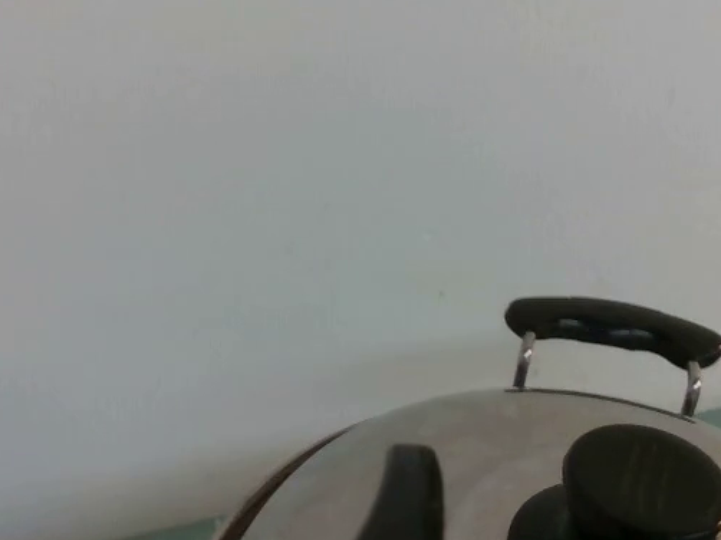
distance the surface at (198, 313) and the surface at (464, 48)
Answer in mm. 169 millimetres
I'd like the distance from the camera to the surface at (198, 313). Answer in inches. 15.8 inches
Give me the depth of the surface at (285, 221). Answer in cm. 39.4 centimetres
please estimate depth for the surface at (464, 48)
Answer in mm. 384 millimetres
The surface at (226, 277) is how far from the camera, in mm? 397 millimetres
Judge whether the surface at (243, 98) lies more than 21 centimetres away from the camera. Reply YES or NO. YES
